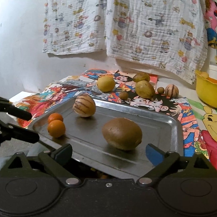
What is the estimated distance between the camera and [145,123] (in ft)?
0.90

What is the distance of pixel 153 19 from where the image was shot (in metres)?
0.41

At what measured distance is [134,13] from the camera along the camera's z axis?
436mm

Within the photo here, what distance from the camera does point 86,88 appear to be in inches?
17.68

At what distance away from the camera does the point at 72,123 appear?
0.27 meters

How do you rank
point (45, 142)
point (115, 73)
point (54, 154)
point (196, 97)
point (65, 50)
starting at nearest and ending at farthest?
point (54, 154)
point (45, 142)
point (196, 97)
point (115, 73)
point (65, 50)

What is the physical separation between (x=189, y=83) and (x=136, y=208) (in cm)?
60.4

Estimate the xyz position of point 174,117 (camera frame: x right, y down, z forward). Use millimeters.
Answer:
(159, 19, 270)

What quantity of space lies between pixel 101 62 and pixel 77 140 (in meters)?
0.53

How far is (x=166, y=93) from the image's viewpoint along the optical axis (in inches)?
16.18

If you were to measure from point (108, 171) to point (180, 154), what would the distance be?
0.12m

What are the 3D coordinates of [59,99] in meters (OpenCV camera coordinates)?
(-0.157, -0.031, 0.383)

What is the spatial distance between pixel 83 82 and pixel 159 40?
378 millimetres

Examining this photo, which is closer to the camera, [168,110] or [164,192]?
[164,192]

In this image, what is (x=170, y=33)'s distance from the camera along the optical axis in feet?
1.37

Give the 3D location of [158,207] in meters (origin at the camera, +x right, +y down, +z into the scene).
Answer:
(0.019, 0.038, 0.034)

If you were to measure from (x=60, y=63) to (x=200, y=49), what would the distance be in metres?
0.81

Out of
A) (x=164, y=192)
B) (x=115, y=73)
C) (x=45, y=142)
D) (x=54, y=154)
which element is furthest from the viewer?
(x=115, y=73)

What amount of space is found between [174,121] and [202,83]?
0.789 ft

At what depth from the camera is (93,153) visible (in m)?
0.20

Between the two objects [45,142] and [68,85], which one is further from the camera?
[68,85]

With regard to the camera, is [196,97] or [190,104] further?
[196,97]

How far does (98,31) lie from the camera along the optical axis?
542 mm
